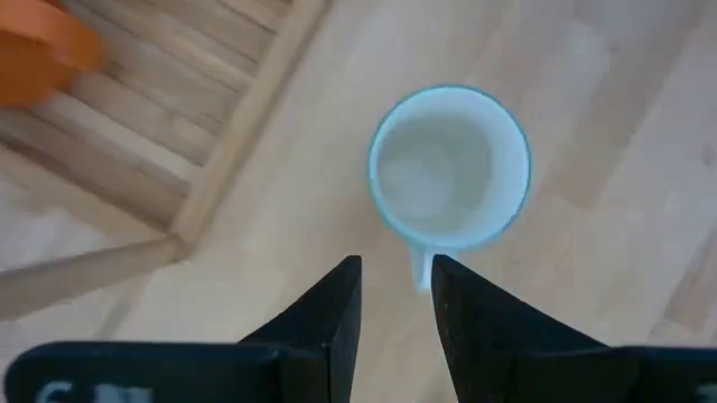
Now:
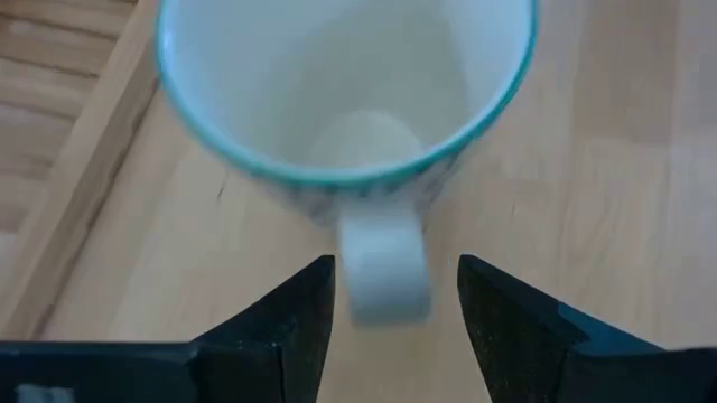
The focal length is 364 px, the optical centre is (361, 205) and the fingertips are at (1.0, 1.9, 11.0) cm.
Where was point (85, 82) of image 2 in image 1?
[252, 66]
